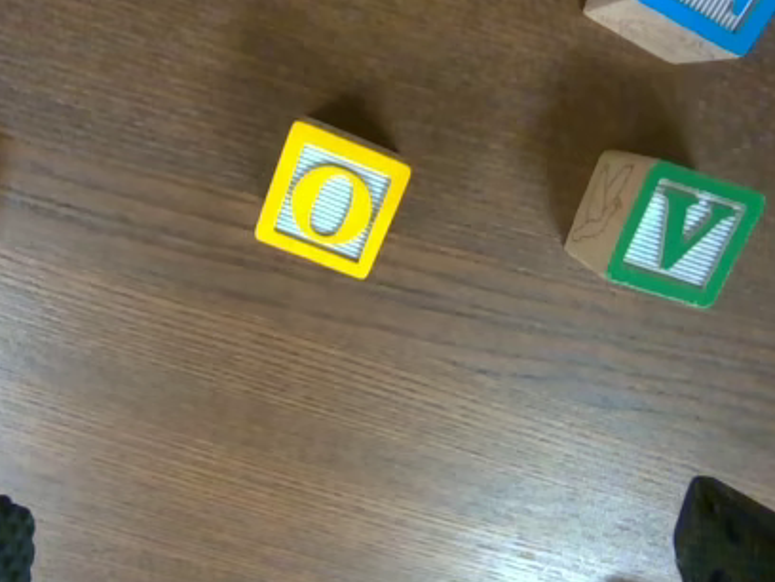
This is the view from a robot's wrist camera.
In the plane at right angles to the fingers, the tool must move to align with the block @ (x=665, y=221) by 80 millimeters right and 26 millimeters up.
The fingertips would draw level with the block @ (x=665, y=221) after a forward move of 72 millimeters.
